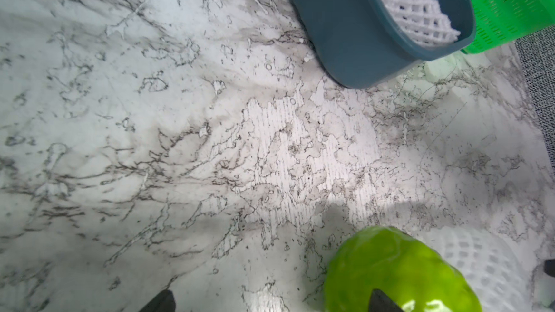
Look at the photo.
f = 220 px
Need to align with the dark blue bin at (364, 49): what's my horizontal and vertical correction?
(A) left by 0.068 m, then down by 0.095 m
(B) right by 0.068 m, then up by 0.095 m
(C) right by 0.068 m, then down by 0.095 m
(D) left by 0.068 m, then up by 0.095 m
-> (B)
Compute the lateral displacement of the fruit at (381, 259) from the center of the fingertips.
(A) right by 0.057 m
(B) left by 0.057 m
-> (A)
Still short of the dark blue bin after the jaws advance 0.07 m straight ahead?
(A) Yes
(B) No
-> (A)
